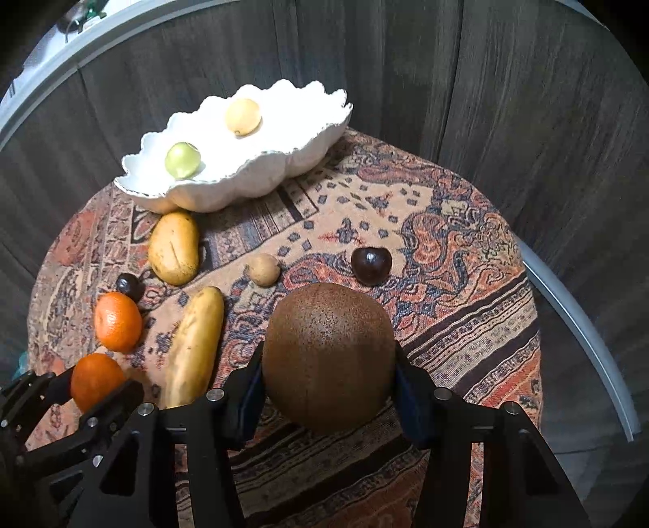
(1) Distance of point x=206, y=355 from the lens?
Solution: 13.5 centimeters
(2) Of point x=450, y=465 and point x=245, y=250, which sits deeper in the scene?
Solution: point x=245, y=250
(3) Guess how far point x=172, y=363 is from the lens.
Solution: 12.0 centimeters
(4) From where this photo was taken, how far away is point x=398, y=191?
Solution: 22.8 centimeters
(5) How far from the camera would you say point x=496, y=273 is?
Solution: 17.2 centimeters
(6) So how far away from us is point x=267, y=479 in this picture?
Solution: 10.8 centimeters
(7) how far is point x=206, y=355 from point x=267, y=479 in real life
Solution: 8.4 centimeters
